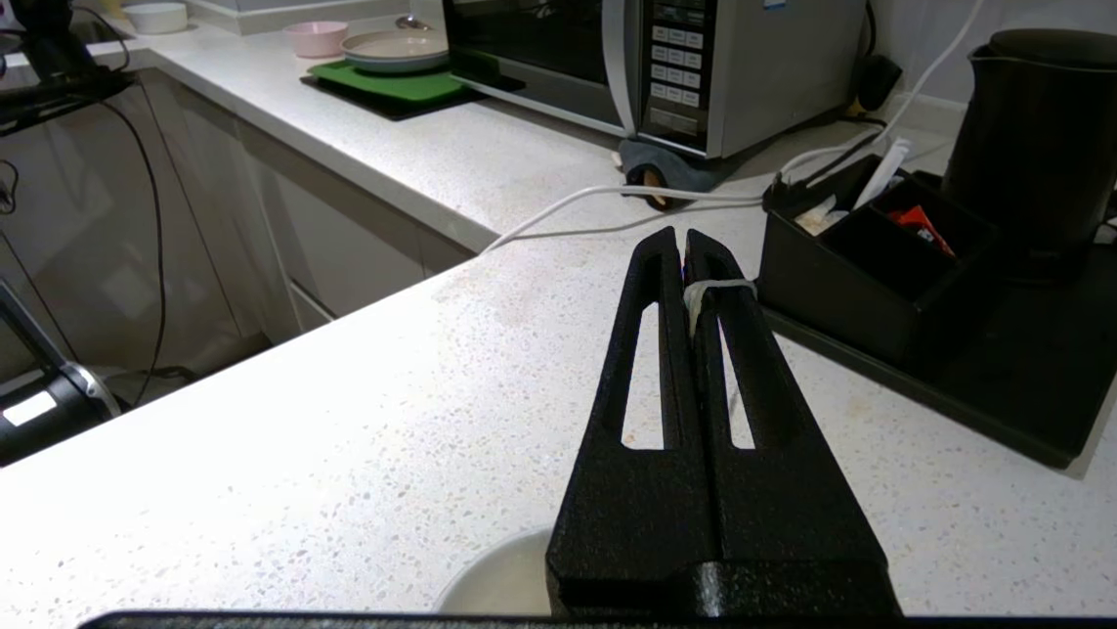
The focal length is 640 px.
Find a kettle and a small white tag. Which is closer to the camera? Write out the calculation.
Kettle: at (1066, 79), depth ≈ 45.7 cm
Small white tag: at (41, 402), depth ≈ 91.8 cm
Depths: 45.7 < 91.8
Closer to the camera: kettle
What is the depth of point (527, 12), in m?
0.79
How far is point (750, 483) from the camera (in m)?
0.08
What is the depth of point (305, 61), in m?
1.15
